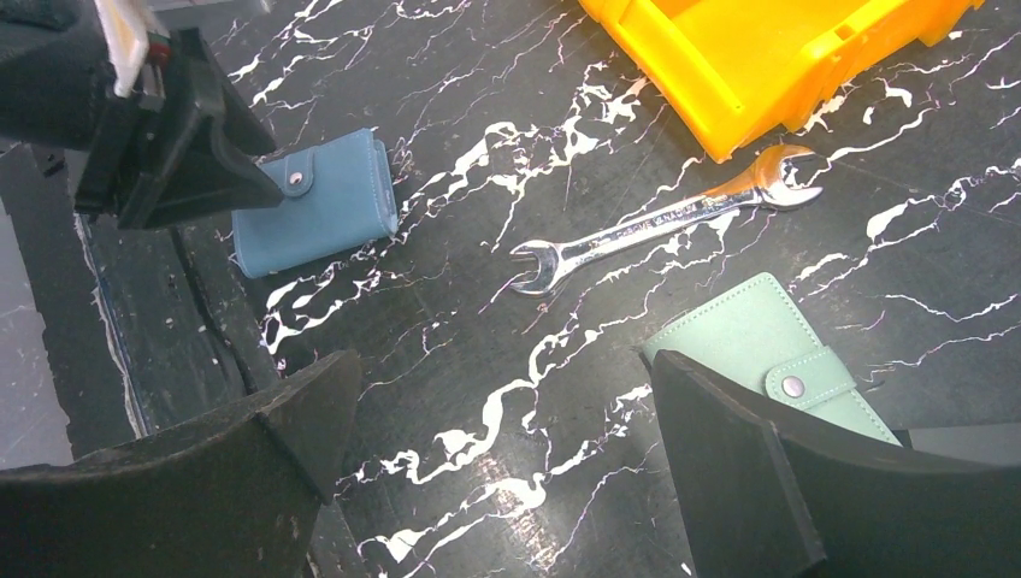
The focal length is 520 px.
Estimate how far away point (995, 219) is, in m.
0.263
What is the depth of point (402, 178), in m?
0.351
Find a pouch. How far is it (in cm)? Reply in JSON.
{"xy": [771, 351], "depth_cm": 24.3}
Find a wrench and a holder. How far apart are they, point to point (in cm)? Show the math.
Wrench: pixel (661, 223), depth: about 30.0 cm
Holder: pixel (317, 200), depth: about 32.9 cm
Gap in the image plane: about 21.0 cm
Depth gap = 32.9 - 30.0 = 2.9 cm
Total distance = sqrt(gap in the image plane^2 + depth gap^2) = sqrt(21.0^2 + 2.9^2) = 21.2 cm
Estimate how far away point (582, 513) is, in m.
0.270
